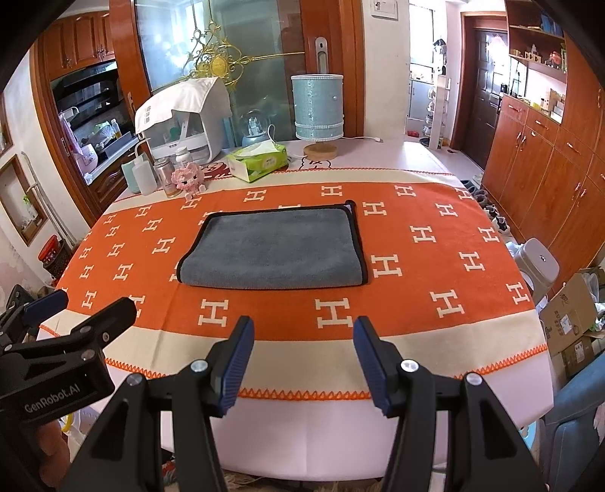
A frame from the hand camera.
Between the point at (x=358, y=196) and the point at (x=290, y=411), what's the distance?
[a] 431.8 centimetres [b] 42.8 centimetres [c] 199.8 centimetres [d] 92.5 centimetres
b
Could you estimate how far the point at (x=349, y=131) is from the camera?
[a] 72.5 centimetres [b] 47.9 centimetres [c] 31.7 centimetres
a
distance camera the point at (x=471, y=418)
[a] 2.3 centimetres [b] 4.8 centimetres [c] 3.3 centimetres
b
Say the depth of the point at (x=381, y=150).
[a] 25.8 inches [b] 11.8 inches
a
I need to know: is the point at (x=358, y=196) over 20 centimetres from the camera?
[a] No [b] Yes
b
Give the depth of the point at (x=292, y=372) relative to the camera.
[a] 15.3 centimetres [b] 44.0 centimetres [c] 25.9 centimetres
c
